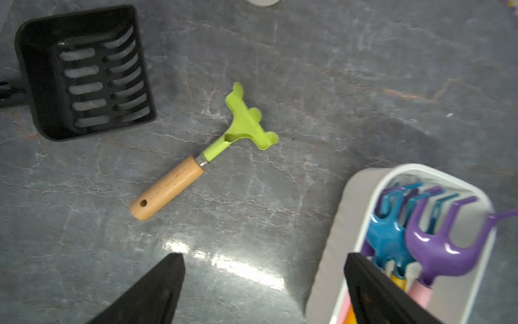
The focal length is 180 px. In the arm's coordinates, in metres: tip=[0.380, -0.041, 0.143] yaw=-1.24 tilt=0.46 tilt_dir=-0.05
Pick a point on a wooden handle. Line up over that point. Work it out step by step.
Wooden handle: pixel (182, 176)
Going straight down, the gripper lands at: (242, 198)
Error right in the image ≈ -0.062 m
Error up in the image ≈ 0.031 m
Image right, in the arm's axes = (cos(yaw), sin(yaw)) = (cos(-1.24), sin(-1.24)) = (0.325, -0.946)
Image up, in the arm's axes = (-sin(yaw), cos(yaw)) = (0.946, 0.325)
Move = error right × image right + error up × image up = -0.062 × (0.325, -0.946) + 0.031 × (0.946, 0.325) = (0.009, 0.069) m
New position = tip + move = (0.380, -0.041) + (0.009, 0.069) = (0.389, 0.028) m
Distance to move = √(0.009² + 0.069²) = 0.070 m
Lined up already (within 0.02 m)? 0.070 ≥ 0.02, so no
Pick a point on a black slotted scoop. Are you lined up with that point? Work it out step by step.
Black slotted scoop: pixel (83, 85)
Going straight down, the gripper lands at: (242, 198)
Error right in the image ≈ -0.161 m
Error up in the image ≈ 0.118 m
Image right, in the arm's axes = (cos(yaw), sin(yaw)) = (cos(-1.24), sin(-1.24)) = (0.325, -0.946)
Image up, in the arm's axes = (-sin(yaw), cos(yaw)) = (0.946, 0.325)
Move = error right × image right + error up × image up = -0.161 × (0.325, -0.946) + 0.118 × (0.946, 0.325) = (0.059, 0.191) m
New position = tip + move = (0.380, -0.041) + (0.059, 0.191) = (0.439, 0.150) m
Distance to move = √(0.059² + 0.191²) = 0.200 m
Lined up (within 0.02 m)? 0.200 ≥ 0.02, so no
